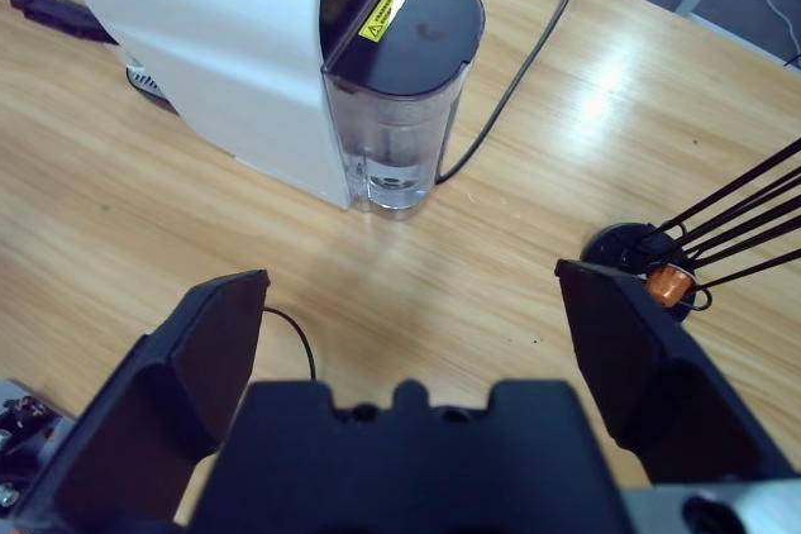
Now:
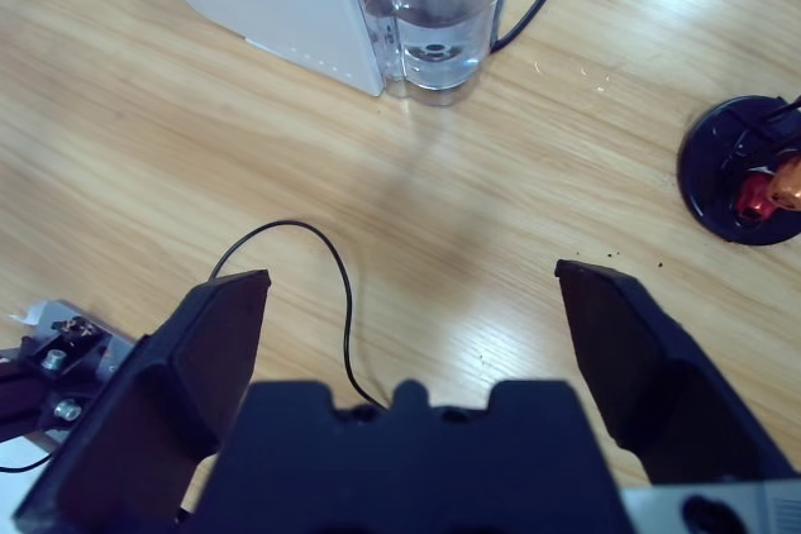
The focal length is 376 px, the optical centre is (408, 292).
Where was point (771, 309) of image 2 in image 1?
hidden
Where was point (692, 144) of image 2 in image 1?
[588, 257]
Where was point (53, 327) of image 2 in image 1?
[5, 404]
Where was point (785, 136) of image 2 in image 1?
[655, 251]
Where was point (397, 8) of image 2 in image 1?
[367, 150]
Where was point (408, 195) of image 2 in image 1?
[367, 288]
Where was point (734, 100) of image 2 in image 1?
[616, 225]
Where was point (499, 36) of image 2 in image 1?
[441, 173]
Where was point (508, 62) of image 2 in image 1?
[448, 192]
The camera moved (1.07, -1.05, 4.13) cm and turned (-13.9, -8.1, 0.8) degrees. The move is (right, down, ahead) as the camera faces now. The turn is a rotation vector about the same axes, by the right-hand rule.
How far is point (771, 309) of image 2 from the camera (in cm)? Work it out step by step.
In image 1: hidden, so can't triangulate
Depth by eye: about 27.4 cm
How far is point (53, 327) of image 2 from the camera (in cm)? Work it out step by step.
In image 1: (5, 404)
Lens distortion: too large to triangulate
Depth by eye: about 28.5 cm
